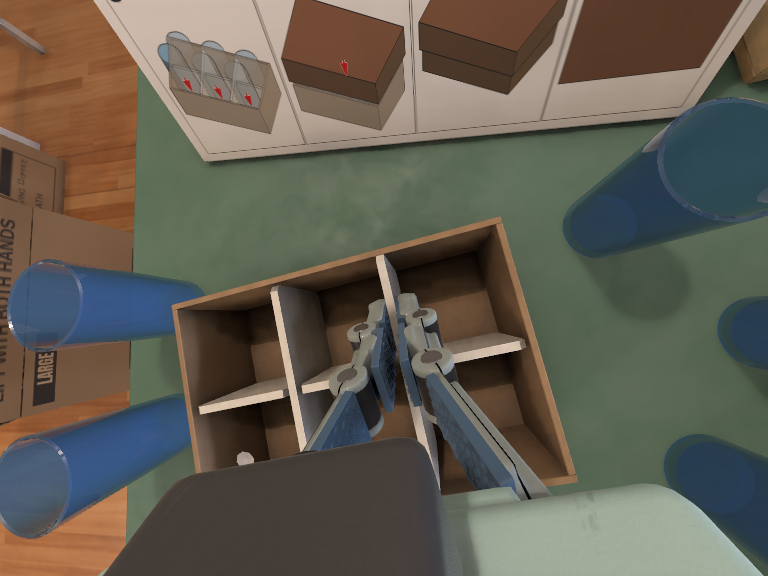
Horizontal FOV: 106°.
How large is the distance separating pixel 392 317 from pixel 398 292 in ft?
0.17

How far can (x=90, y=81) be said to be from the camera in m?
1.34

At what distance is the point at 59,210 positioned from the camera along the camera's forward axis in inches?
50.54

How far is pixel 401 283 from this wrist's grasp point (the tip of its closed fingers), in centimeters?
8.2

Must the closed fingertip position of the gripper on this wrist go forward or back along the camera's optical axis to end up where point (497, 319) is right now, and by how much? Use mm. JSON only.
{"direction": "forward", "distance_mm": 53}

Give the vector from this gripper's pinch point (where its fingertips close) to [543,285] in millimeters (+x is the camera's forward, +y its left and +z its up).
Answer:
(64, -122, 25)

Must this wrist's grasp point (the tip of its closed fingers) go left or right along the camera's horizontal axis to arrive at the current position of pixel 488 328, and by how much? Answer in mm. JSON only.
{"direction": "right", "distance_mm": 77}

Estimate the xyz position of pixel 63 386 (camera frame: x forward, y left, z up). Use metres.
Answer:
(0.828, 0.920, -0.283)

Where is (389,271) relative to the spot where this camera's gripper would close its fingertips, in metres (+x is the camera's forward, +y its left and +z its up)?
(0.015, 0.004, 0.034)

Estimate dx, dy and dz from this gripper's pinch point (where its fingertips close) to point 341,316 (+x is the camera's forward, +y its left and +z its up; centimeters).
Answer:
(8.3, 4.5, -0.2)

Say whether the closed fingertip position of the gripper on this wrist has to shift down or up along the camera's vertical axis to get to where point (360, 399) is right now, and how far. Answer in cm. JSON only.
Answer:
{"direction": "down", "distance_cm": 1.9}

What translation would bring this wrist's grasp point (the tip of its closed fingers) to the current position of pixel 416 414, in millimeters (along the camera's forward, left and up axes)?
(-10, -11, -48)

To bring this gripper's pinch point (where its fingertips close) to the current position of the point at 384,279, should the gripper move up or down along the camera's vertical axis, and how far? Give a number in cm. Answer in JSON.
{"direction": "up", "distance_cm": 2.8}

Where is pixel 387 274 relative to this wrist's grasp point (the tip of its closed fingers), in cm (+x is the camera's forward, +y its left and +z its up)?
(0.0, 0.5, 3.1)

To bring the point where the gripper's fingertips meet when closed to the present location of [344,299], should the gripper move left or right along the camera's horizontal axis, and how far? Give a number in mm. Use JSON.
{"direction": "left", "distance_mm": 42}

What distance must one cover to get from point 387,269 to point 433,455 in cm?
11.5

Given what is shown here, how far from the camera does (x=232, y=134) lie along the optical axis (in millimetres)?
263

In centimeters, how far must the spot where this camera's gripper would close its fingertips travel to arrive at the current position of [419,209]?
12.8

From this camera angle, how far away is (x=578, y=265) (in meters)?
0.23
